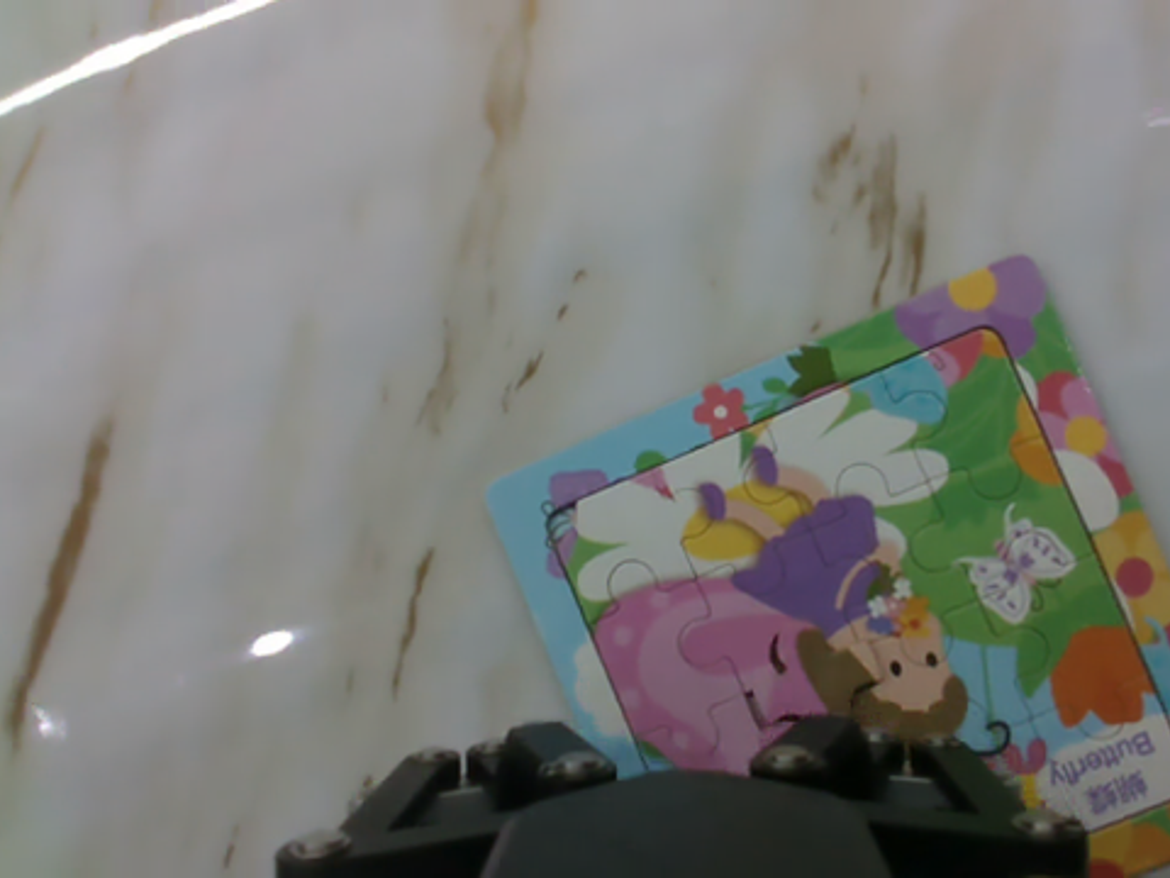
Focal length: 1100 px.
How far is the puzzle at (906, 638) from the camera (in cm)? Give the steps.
True size ≈ 13.8 cm
Endpoints: (632, 757), (1149, 534)
Size in the image = sqrt((1149 - 632)^2 + (757 - 534)^2) = 563 px
Depth = focal length * true size / size in the image = 1100 * 13.8 / 563 = 27.0 cm
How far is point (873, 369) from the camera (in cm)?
27.1
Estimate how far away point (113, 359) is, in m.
0.293
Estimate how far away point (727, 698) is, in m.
0.273
